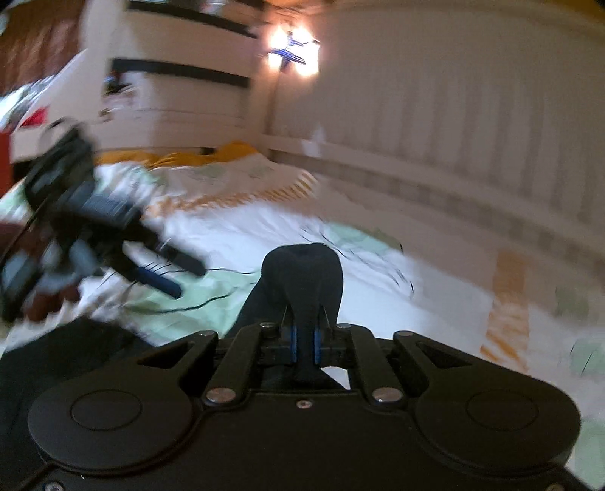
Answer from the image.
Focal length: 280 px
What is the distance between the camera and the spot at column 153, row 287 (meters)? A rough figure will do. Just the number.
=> 0.25
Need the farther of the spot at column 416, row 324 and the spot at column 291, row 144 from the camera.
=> spot at column 291, row 144
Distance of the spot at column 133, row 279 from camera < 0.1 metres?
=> nope
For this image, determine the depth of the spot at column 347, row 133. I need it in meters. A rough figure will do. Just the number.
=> 1.10
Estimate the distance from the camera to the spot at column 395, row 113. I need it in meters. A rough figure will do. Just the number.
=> 0.95
